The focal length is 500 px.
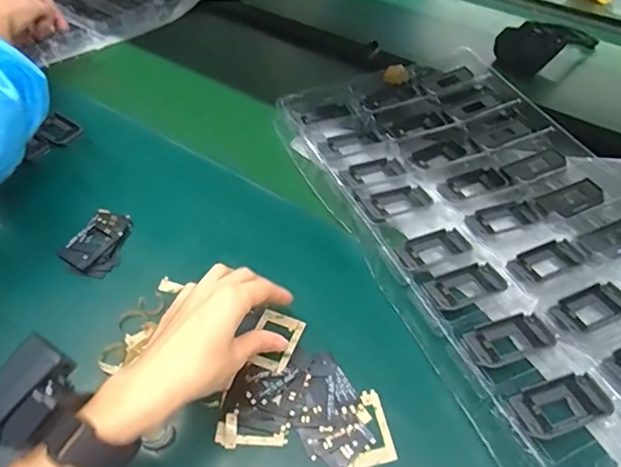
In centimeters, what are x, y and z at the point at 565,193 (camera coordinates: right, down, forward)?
(27.9, -4.3, 54.8)

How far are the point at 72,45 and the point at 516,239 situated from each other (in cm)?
68.1

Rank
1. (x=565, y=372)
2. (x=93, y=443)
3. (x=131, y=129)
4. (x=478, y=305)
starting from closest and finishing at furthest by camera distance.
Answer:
(x=93, y=443), (x=565, y=372), (x=478, y=305), (x=131, y=129)

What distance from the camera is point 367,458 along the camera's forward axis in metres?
0.372

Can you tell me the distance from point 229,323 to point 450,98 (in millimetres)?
452

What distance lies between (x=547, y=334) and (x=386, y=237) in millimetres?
167

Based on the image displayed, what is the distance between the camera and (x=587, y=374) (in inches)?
15.71

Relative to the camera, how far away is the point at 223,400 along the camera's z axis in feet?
1.321

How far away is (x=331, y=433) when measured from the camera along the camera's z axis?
38.1 centimetres

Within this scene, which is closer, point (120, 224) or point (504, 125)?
point (120, 224)

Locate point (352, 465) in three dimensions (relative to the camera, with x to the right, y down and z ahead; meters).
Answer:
(0.031, 0.171, 0.369)

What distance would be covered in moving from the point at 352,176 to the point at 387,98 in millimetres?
162

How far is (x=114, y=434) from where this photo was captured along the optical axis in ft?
0.986

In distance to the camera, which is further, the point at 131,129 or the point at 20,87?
the point at 131,129

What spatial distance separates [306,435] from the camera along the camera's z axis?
38.1 cm

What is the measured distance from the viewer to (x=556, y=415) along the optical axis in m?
0.374

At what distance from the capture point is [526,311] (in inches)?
17.28

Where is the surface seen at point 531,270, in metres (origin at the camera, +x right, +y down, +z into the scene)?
(0.210, 0.035, 0.477)

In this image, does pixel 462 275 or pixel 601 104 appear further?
pixel 601 104

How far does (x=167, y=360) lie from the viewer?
32.6 cm

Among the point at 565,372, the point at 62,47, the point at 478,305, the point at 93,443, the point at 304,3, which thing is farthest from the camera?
the point at 304,3

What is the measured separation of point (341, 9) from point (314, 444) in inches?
36.69

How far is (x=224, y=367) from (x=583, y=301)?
0.330 meters
